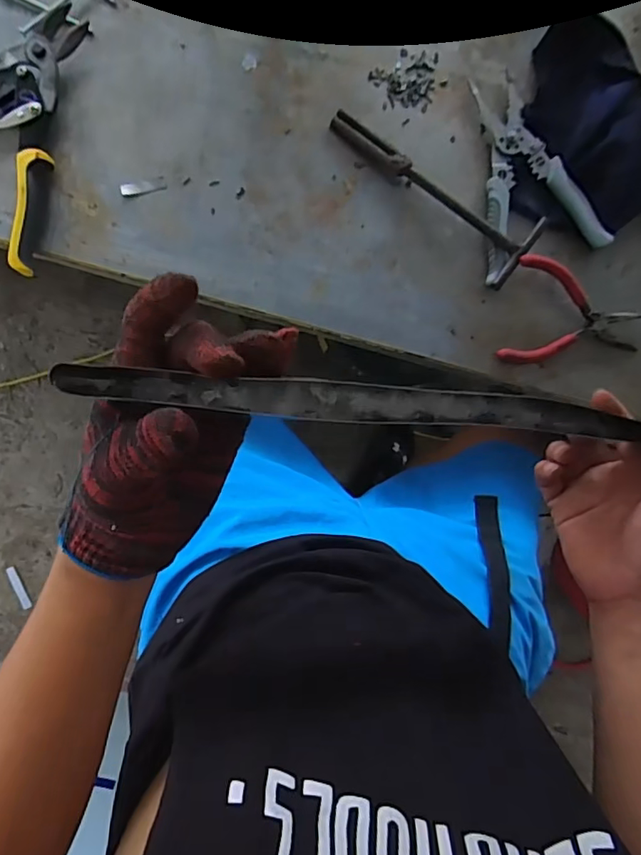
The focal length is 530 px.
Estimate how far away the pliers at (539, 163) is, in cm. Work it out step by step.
Edge pixels: (469, 78), (488, 285)
Physical size across the line of sight ~ 20.0 cm
Size in the image = sqrt((488 - 469)**2 + (285 - 78)**2) = 208 px
Distance = focal length * physical size / size in the image = 530 * 20.0 / 208 = 51.0 cm
